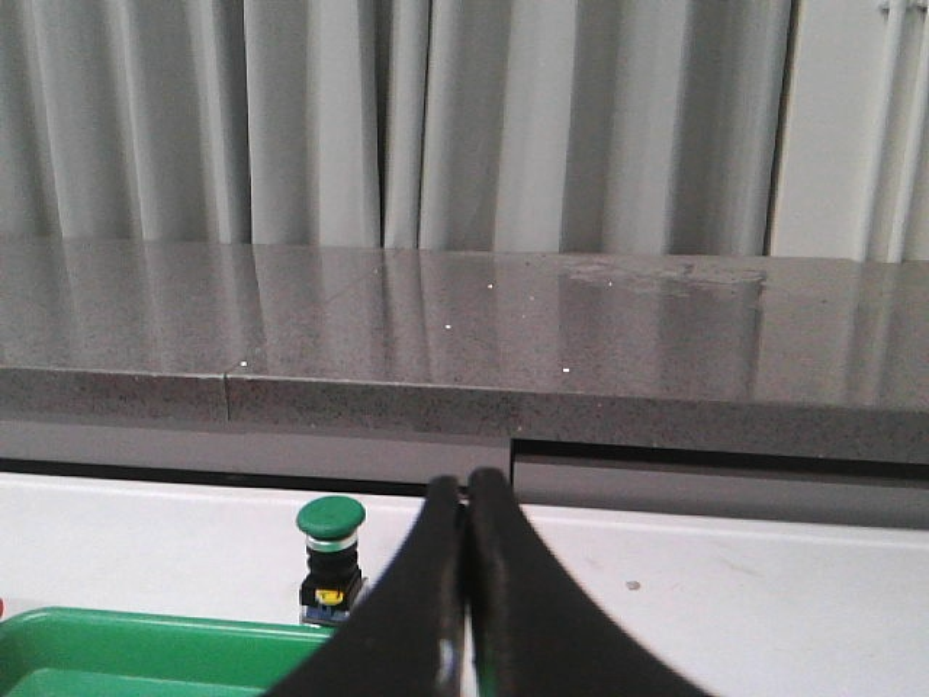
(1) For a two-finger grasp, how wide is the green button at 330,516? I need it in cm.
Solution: about 3.7 centimetres
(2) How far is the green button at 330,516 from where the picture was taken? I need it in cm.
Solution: about 40.1 centimetres
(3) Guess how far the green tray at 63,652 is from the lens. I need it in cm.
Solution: about 39.0 centimetres
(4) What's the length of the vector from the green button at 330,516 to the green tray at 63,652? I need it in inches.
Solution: about 6.3 inches
